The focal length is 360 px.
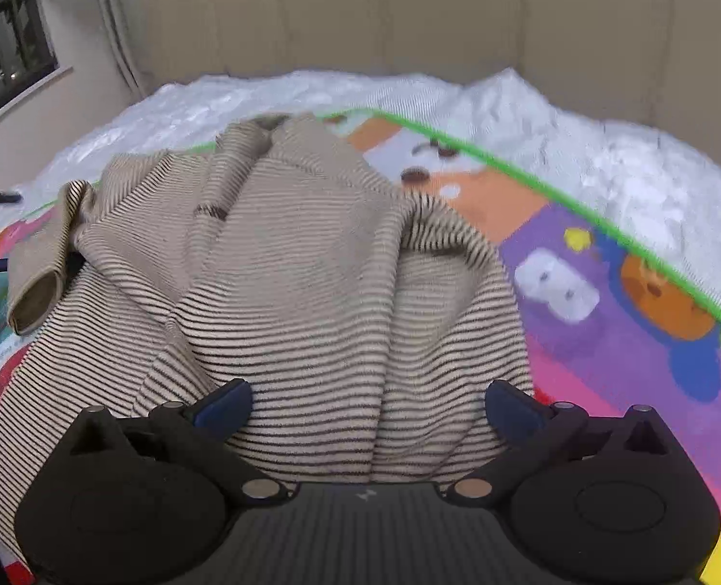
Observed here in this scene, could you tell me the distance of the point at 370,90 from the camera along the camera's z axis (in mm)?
422

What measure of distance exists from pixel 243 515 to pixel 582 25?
1.620 feet

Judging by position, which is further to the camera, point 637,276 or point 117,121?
point 117,121

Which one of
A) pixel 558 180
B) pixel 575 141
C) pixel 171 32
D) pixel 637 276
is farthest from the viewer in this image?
pixel 171 32

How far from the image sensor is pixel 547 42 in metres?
0.309

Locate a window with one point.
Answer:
(10, 34)

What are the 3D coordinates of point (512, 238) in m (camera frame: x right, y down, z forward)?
(0.090, -0.033, 0.200)

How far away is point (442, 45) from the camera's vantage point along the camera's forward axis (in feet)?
1.263

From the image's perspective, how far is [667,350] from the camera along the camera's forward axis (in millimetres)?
136

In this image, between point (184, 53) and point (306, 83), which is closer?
point (306, 83)

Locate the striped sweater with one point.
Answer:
(315, 285)

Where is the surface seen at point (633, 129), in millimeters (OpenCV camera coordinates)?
(325, -197, 307)

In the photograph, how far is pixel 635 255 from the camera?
18.0 centimetres

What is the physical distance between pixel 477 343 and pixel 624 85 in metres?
0.409

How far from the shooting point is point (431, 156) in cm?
27.3

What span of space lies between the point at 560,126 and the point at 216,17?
0.652 meters

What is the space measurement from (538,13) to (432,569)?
19.23 inches

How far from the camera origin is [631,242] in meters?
0.188

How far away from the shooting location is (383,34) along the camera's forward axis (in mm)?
414
